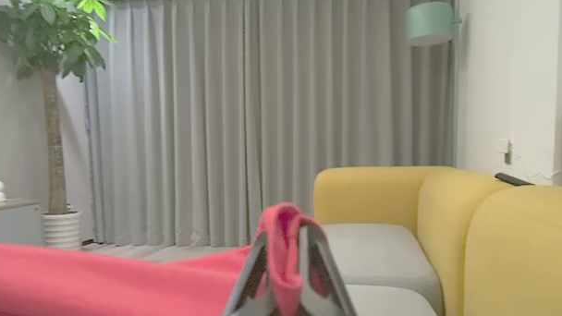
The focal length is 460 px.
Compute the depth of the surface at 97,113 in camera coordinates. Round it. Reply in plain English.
Somewhere near 389 centimeters.
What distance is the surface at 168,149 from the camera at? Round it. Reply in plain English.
About 376 centimeters from the camera.
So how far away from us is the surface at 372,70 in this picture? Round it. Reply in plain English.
Looks like 345 centimeters.
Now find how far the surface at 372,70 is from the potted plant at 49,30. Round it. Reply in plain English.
220 centimeters or so.
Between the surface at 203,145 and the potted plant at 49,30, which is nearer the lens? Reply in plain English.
The potted plant at 49,30 is closer.
